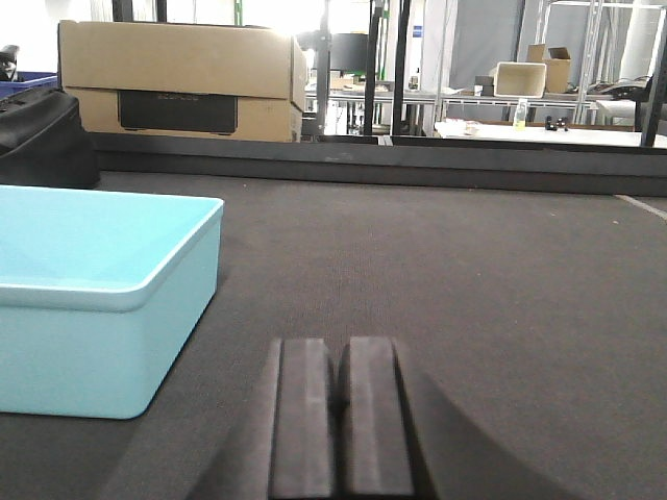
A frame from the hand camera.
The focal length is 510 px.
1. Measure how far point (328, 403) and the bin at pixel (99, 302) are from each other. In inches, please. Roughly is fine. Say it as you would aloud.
eleven inches
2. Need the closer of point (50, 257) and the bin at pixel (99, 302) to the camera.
the bin at pixel (99, 302)
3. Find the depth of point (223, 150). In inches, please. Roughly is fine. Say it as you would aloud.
forty-three inches
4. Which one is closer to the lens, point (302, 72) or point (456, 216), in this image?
point (456, 216)
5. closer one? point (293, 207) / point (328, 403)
point (328, 403)
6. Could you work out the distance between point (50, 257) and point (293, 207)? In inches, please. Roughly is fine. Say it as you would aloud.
seventeen inches
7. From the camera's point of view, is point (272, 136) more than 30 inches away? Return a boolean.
true
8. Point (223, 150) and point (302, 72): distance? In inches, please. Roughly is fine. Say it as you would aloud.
eleven inches
